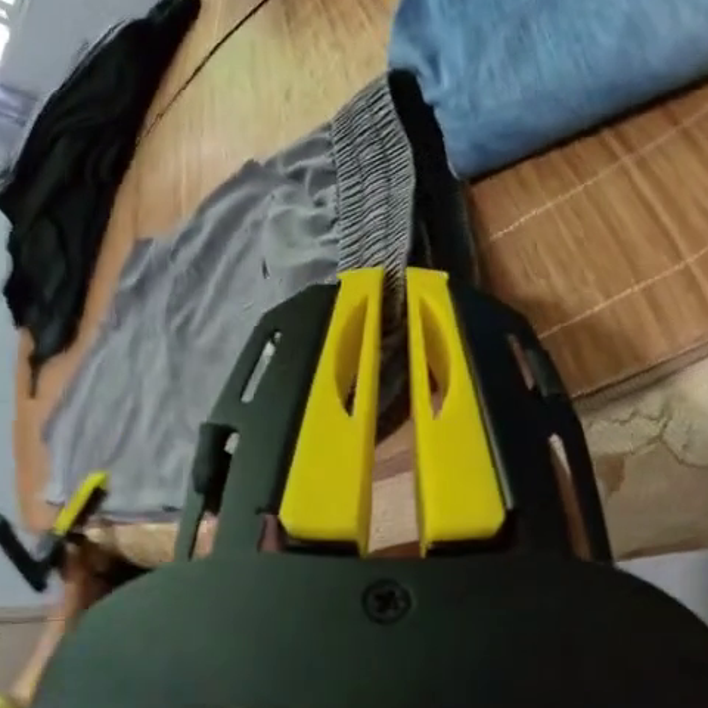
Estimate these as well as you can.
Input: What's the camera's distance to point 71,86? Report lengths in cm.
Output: 66
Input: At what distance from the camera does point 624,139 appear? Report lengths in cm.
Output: 17
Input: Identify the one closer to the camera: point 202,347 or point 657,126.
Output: point 657,126
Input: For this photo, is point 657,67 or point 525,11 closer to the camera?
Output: point 657,67
